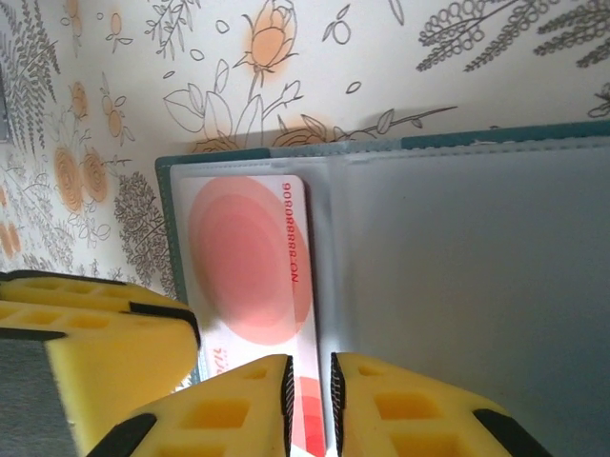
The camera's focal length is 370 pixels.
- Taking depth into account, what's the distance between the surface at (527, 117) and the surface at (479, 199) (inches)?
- 0.7 inches
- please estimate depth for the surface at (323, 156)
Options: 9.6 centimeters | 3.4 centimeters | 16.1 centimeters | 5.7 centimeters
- 9.6 centimeters
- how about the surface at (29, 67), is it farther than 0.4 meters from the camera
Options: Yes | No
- No
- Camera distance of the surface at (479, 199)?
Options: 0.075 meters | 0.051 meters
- 0.075 meters
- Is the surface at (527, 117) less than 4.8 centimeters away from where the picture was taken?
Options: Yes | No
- No
